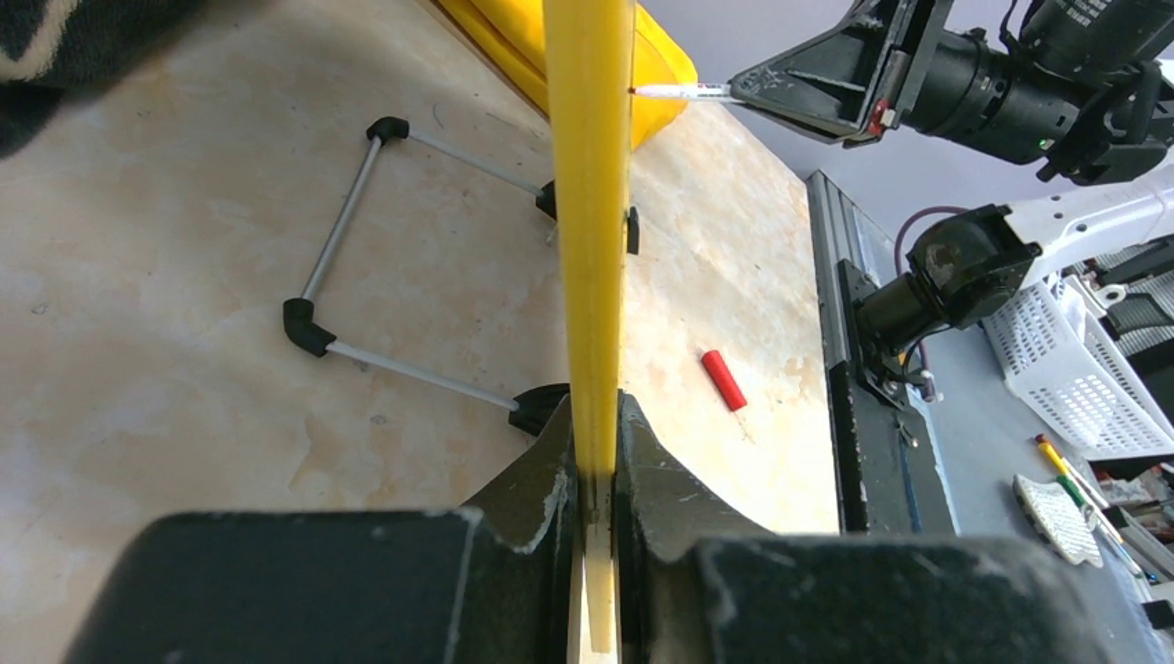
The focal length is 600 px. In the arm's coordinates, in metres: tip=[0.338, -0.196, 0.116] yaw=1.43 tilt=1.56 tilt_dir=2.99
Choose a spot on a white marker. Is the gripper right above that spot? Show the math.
White marker: pixel (695, 90)
Going straight down, the gripper lands at: (436, 543)
Error right in the image ≈ 0.084 m
Error up in the image ≈ 0.269 m
Image right, in the arm's axes = (cos(yaw), sin(yaw)) = (cos(1.43), sin(1.43)) = (0.140, 0.990)
Image up, in the arm's axes = (-sin(yaw), cos(yaw)) = (-0.990, 0.140)
Move = error right * image right + error up * image up = 0.084 * (0.140, 0.990) + 0.269 * (-0.990, 0.140) = (-0.255, 0.121) m
New position = tip + move = (0.338, -0.196) + (-0.255, 0.121) = (0.083, -0.075) m
Length of the move = sqrt((-0.255)^2 + 0.121^2) = 0.282 m
Lined up (within 0.02 m)? 0.282 >= 0.02, so no
